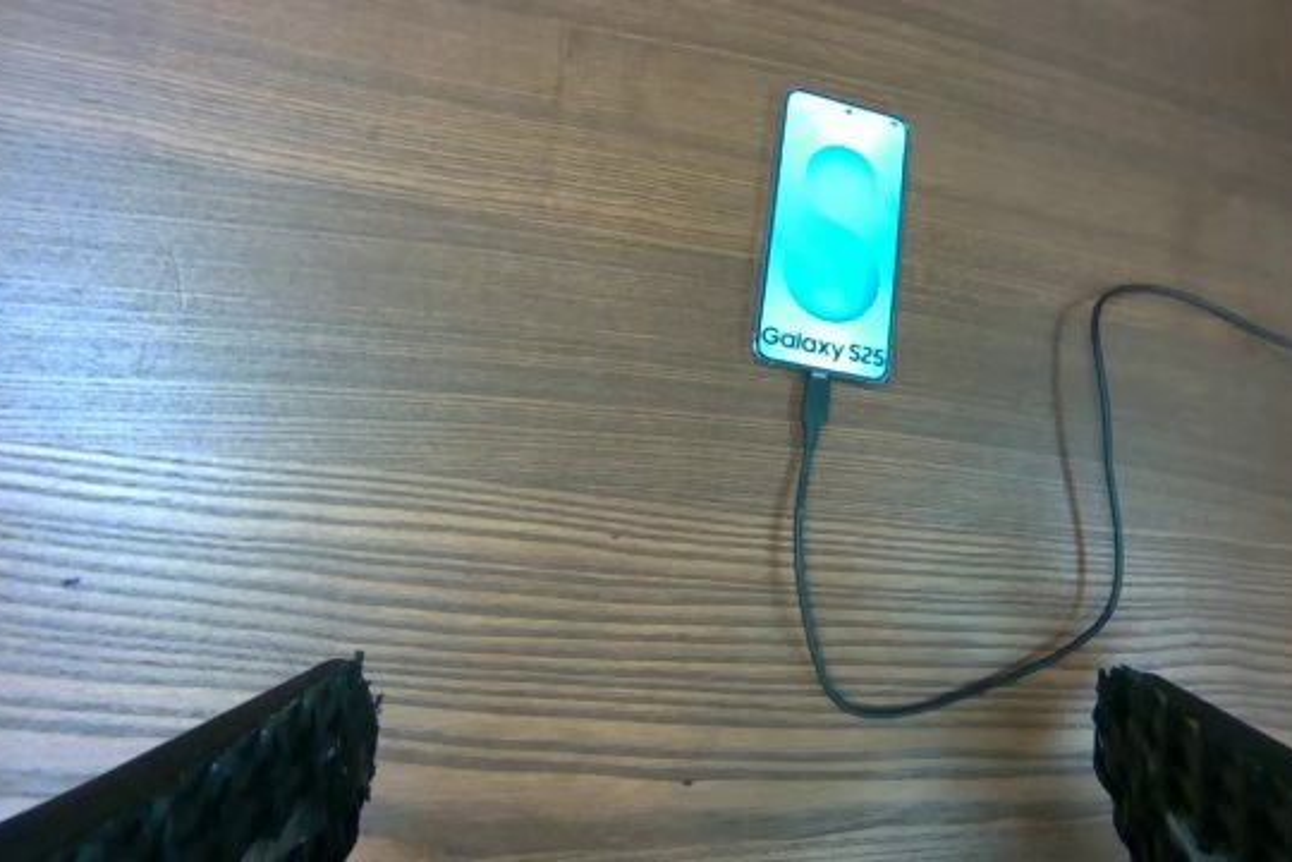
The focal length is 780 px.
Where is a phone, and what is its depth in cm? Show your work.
Position in the image: (840, 164)
Edge pixels: (770, 228), (898, 243)
Span in pixels = √((898 − 770)² + (243 − 228)²) = 129 px
Actual span ≈ 6.8 cm
Depth = focal length × actual span ÷ span in pixels = 780 × 6.8 ÷ 129 = 41.1 cm
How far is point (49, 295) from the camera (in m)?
0.293
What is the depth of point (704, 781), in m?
0.339
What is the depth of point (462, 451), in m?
0.329
